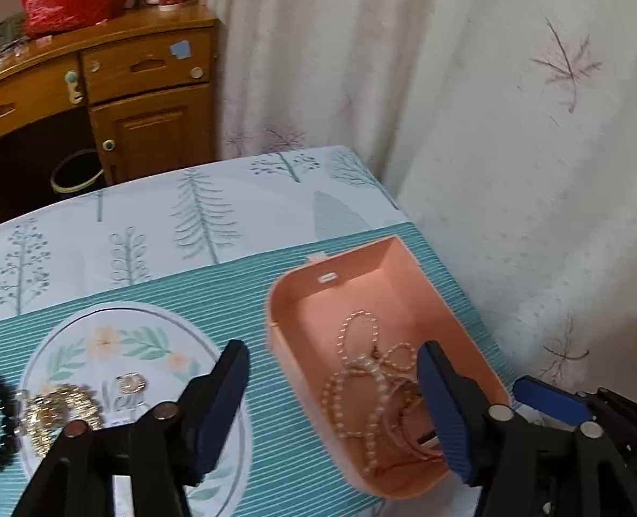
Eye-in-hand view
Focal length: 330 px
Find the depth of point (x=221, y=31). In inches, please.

Around 25.3 in.

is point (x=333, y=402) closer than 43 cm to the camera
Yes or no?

Yes.

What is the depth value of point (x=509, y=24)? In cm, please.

I'd estimate 16.8 cm.

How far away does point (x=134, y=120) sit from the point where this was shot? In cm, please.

71.8 cm, roughly.

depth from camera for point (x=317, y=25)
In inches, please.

That's 16.7 in.

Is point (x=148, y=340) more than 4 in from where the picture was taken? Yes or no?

Yes.

